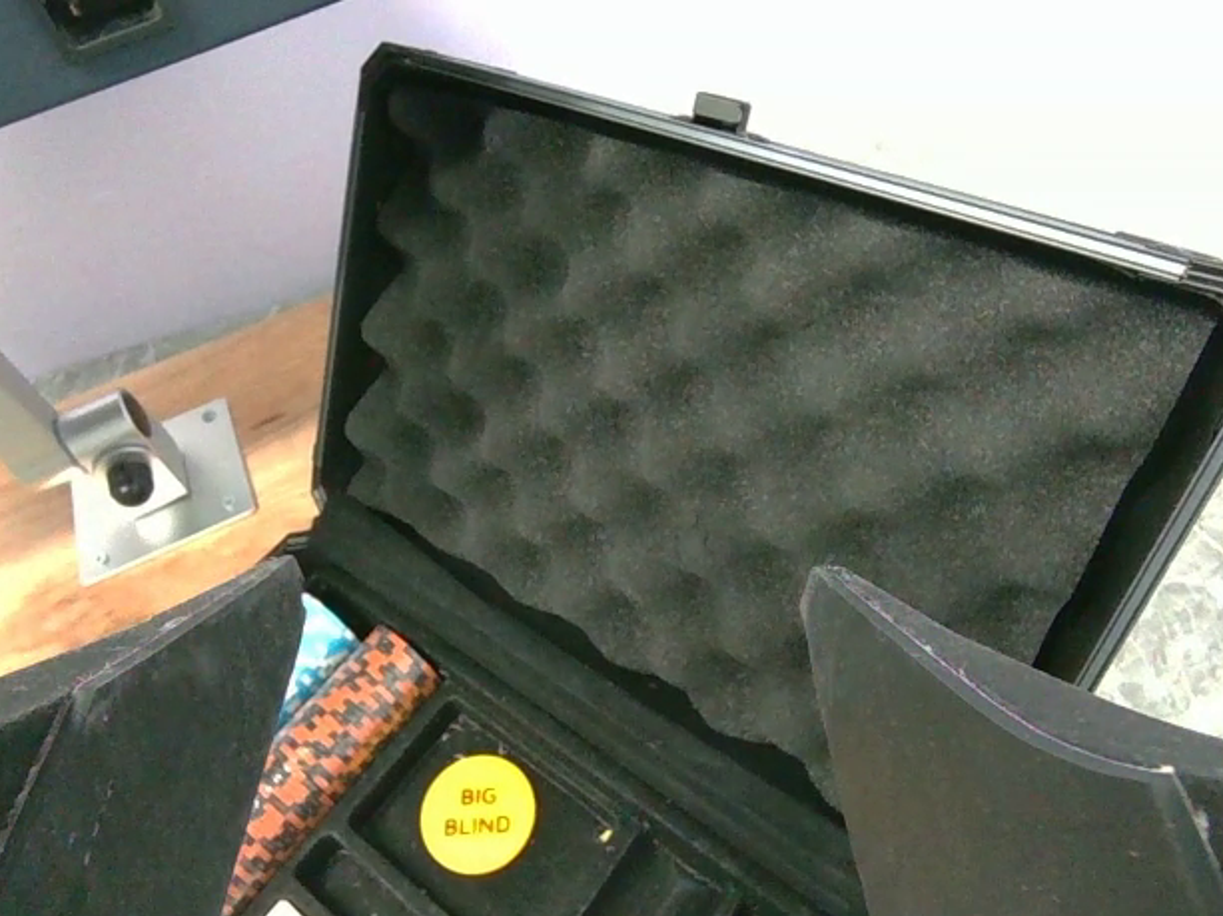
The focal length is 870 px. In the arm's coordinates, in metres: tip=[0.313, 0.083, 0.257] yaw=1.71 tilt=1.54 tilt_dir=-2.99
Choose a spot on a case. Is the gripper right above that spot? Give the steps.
Case: pixel (687, 853)
Where the gripper would land: (679, 903)
Offset right in the picture ≈ 0.005 m
Offset up in the picture ≈ 0.014 m
Picture right, in the arm's axes = (cos(yaw), sin(yaw)) = (cos(1.71), sin(1.71)) = (-0.139, 0.990)
Picture up, in the arm's axes = (-sin(yaw), cos(yaw)) = (-0.990, -0.139)
Move = offset right × picture right + offset up × picture up = 0.005 × (-0.139, 0.990) + 0.014 × (-0.990, -0.139) = (-0.015, 0.003) m
New position = tip + move = (0.313, 0.083) + (-0.015, 0.003) = (0.298, 0.086) m
Distance to move = √((-0.015)² + 0.003²) = 0.015 m
Lined up (within 0.02 m)? 0.015 < 0.02, so yes
